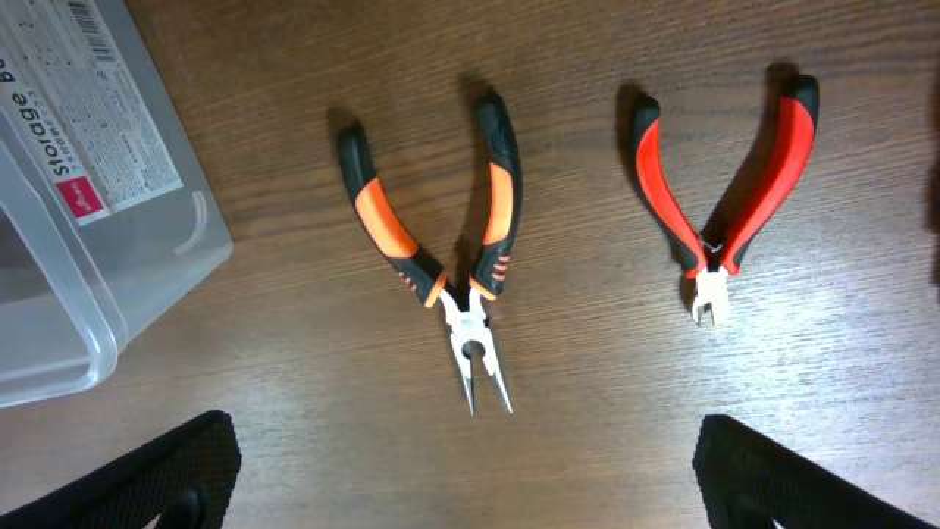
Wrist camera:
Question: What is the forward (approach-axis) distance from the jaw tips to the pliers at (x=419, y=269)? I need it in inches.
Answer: 5.1

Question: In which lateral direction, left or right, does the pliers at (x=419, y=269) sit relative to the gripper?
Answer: left

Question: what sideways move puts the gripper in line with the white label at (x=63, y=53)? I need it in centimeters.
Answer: left 14.6

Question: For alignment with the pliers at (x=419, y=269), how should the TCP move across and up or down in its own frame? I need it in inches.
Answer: left 0.9; down 1.0

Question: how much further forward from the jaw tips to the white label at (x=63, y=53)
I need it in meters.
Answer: 0.114

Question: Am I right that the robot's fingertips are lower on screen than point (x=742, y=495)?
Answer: no

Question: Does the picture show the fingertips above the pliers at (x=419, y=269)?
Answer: no

